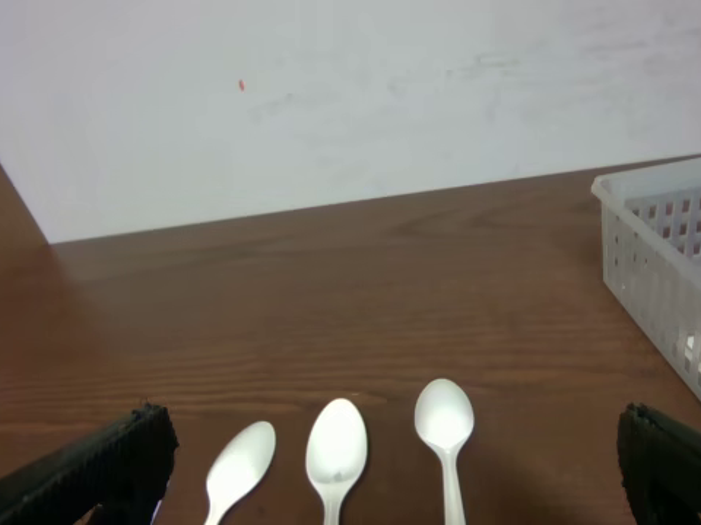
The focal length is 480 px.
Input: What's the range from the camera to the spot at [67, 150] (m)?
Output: Somewhere near 0.642 m.
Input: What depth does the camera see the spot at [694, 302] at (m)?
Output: Close to 0.224 m.
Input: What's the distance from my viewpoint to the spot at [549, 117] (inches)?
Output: Close to 21.7 in.
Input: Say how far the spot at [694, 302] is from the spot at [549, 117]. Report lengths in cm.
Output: They're about 38.6 cm apart.
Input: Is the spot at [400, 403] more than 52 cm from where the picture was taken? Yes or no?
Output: No
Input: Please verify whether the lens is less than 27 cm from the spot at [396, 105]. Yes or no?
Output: No
